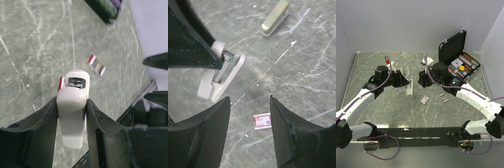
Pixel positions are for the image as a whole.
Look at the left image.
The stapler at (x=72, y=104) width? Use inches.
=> Approximately 1.1 in.
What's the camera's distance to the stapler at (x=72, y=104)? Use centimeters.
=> Approximately 12.7 cm.
